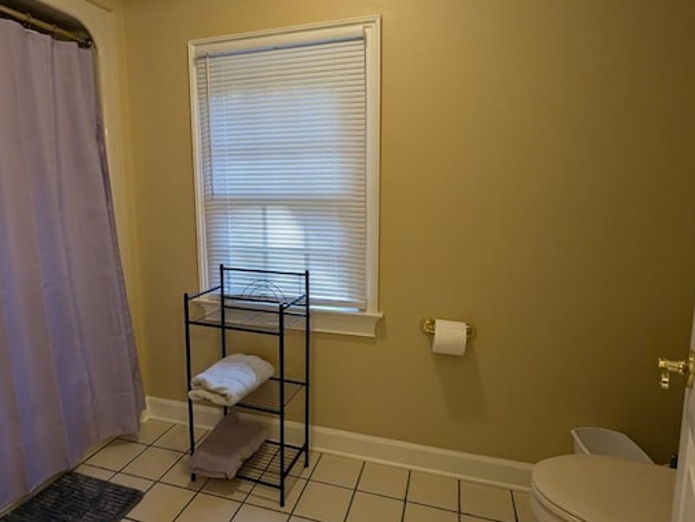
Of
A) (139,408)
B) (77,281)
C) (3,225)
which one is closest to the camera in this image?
(3,225)

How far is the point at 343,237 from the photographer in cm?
191

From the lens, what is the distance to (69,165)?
5.75 ft

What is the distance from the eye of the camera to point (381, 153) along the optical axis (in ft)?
5.87

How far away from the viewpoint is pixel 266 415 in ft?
7.06

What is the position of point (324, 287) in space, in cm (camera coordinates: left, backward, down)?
(11, -197, 12)

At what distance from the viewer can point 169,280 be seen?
2.16 metres

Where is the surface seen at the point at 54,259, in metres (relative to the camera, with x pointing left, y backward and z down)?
(1.21, -1.70, -0.01)

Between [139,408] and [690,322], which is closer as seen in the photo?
[690,322]

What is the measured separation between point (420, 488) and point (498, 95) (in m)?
1.63

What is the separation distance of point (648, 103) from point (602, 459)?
1.20 metres

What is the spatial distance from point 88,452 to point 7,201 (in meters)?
1.23

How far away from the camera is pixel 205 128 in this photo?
1.98m

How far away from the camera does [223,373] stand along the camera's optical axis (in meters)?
1.76

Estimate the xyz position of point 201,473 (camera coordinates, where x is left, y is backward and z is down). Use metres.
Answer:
(0.62, -1.81, 0.89)

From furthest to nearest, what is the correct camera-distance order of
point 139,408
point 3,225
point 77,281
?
point 139,408
point 77,281
point 3,225

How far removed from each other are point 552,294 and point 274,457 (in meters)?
1.41

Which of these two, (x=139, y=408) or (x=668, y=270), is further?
(x=139, y=408)

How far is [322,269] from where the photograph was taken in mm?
1953

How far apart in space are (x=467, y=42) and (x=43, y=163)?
1727 millimetres

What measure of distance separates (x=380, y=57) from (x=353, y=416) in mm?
1577

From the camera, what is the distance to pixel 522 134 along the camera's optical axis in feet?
5.46

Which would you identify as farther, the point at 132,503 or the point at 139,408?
the point at 139,408
